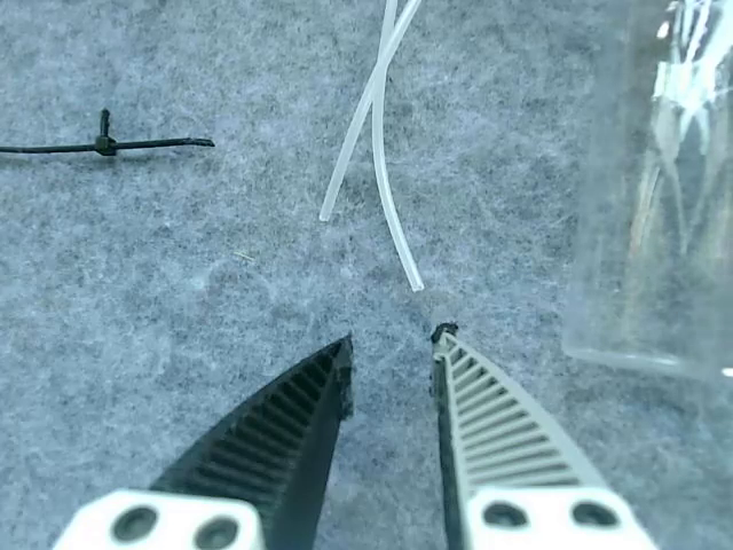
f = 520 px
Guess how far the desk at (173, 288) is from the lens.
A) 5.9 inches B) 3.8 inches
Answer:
A
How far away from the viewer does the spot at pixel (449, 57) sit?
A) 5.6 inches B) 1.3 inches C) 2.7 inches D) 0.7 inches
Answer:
A
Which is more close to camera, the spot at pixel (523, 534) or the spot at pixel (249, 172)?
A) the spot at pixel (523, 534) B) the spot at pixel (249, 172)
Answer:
A
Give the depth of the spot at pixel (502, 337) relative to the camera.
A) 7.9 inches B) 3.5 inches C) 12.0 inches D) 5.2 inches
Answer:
D
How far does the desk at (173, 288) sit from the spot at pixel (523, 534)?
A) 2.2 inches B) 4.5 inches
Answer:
B
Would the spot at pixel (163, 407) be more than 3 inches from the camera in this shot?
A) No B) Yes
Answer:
B
